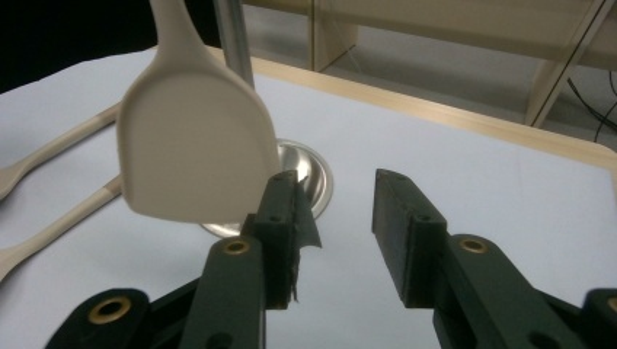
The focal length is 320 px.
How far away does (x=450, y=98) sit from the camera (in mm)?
1717

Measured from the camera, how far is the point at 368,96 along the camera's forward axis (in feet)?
1.583

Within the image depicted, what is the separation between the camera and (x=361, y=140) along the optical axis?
37.5 centimetres

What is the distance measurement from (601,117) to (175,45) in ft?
6.685

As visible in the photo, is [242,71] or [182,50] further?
[242,71]

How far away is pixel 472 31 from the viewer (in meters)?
1.383

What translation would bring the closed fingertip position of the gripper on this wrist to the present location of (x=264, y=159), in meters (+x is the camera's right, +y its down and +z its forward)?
(-0.034, -0.015, 0.069)

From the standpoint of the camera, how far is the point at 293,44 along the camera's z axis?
6.911 feet

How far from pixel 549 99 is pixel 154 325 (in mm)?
1750

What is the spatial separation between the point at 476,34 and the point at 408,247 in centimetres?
162.3

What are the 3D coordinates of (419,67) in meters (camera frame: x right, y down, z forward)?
(0.695, -0.667, 1.964)

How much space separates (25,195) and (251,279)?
0.374 m

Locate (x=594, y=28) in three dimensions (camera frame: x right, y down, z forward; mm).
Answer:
(1067, -546, 1176)

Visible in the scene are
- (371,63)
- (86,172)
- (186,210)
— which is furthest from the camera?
(371,63)

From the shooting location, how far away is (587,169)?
0.333 metres

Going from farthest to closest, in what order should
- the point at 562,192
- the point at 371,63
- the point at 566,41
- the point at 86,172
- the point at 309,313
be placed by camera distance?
the point at 371,63 > the point at 566,41 > the point at 86,172 > the point at 562,192 > the point at 309,313

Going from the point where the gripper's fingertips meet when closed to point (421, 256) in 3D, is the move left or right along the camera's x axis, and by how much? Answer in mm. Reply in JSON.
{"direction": "right", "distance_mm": 18}

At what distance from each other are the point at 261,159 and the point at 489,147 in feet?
0.978

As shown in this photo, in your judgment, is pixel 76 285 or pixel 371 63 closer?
pixel 76 285

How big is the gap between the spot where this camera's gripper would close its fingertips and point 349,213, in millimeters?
188

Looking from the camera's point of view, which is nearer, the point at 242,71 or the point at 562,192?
the point at 242,71

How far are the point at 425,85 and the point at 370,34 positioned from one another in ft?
2.502

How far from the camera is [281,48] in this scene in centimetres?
206.6

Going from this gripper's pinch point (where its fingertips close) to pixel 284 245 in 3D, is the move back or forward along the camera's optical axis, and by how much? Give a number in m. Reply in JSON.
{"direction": "back", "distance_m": 0.036}

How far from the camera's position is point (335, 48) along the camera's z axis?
1.940m

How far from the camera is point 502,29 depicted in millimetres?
1327

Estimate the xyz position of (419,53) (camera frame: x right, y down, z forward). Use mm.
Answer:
(750, -817, 2118)
